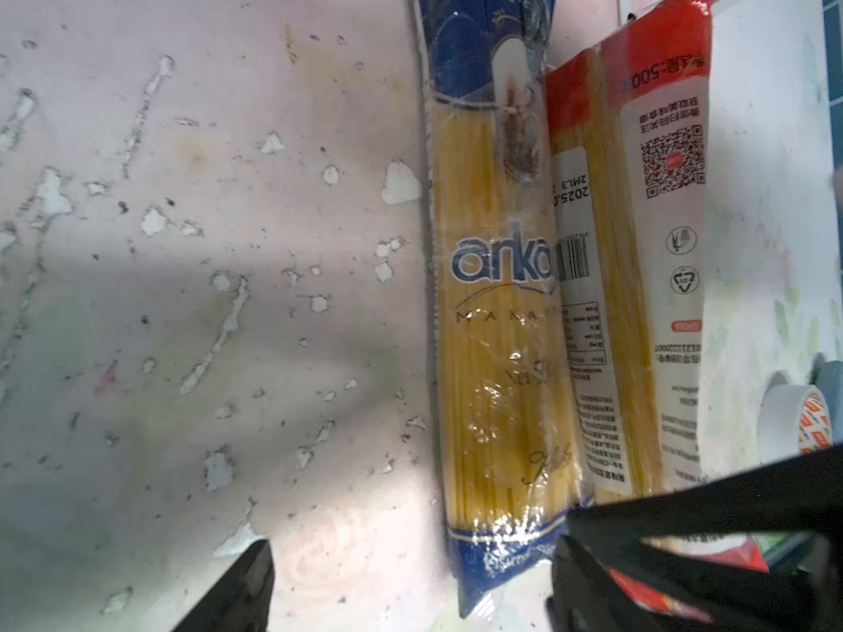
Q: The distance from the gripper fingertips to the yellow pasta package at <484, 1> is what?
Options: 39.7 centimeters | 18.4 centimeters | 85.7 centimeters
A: 18.4 centimeters
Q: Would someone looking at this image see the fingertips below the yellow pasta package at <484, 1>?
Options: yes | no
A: yes
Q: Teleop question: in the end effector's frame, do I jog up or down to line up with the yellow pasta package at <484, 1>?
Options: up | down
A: up
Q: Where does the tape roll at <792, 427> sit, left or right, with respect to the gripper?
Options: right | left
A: right
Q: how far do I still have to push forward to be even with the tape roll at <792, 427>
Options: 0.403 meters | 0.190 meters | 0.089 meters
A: 0.190 meters
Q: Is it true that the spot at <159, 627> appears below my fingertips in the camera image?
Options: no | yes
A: yes
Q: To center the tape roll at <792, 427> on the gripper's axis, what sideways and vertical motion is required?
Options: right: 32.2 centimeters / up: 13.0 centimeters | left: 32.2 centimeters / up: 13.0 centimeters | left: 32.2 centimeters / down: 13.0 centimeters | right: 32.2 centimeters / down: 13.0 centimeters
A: right: 32.2 centimeters / down: 13.0 centimeters
